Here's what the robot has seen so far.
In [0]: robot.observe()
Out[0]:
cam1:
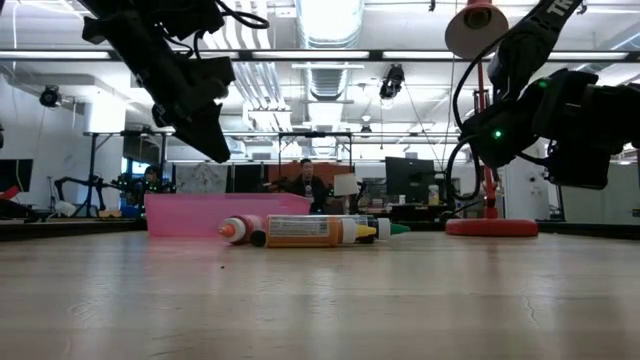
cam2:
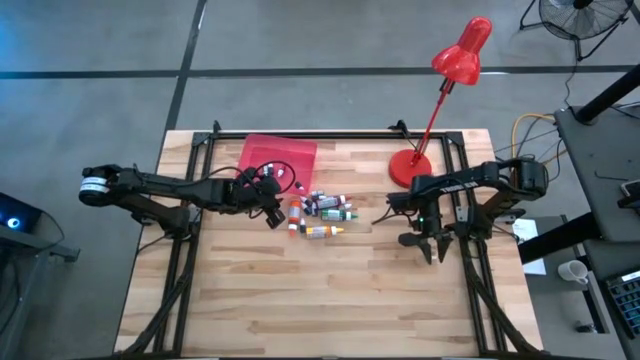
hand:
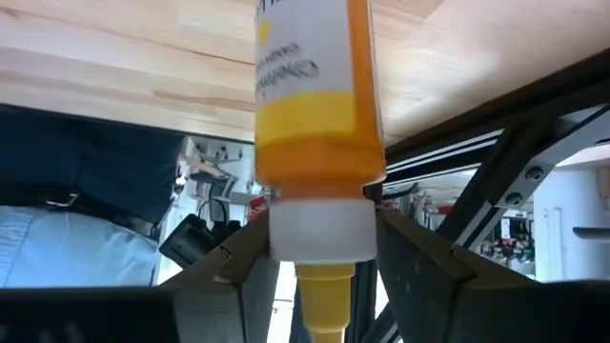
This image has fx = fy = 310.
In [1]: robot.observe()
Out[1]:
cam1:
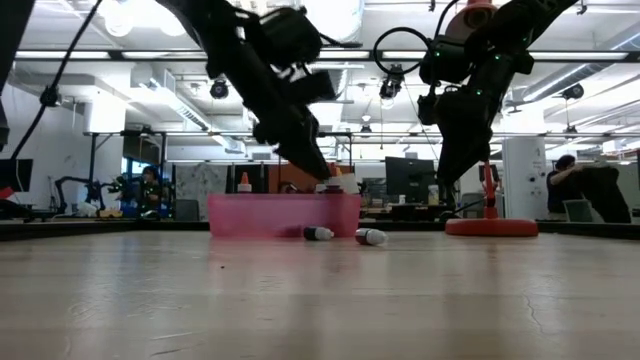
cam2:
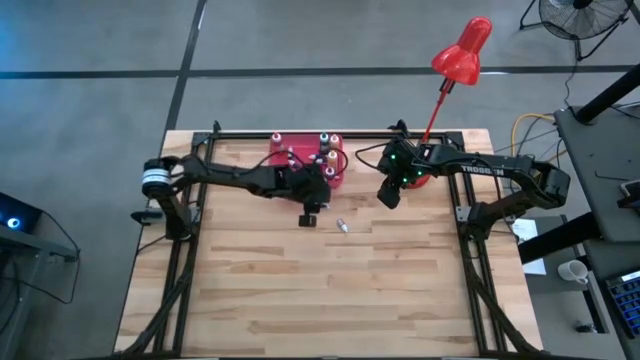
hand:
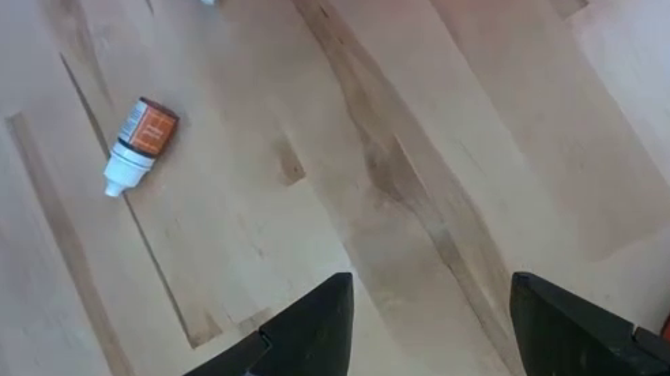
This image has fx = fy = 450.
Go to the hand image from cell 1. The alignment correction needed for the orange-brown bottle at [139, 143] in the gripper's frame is 13.0 cm to the left and 1.9 cm up.
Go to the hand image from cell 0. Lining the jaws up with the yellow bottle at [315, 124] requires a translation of 0.7 cm to the left and 3.8 cm up.
